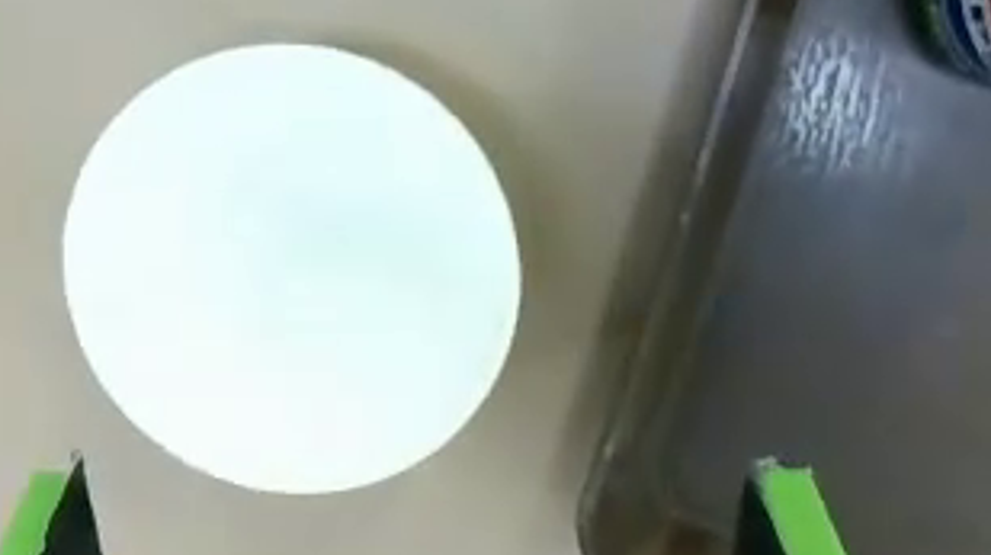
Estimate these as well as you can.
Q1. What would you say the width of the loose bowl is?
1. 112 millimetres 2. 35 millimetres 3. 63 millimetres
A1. 1

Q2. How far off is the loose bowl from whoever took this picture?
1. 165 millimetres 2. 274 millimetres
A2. 2

